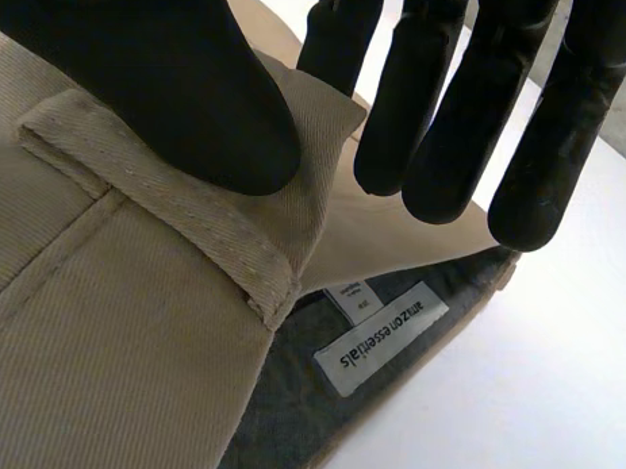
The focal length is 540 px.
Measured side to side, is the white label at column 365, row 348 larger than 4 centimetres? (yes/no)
No

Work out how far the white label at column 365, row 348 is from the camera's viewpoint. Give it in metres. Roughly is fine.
0.19 metres

